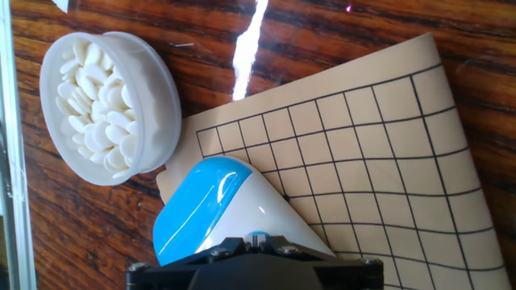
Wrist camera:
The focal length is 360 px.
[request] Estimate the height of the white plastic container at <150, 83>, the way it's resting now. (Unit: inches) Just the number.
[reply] 2
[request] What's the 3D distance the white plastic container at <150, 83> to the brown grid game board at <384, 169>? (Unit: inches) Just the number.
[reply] 7
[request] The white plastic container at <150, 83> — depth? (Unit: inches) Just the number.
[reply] 11
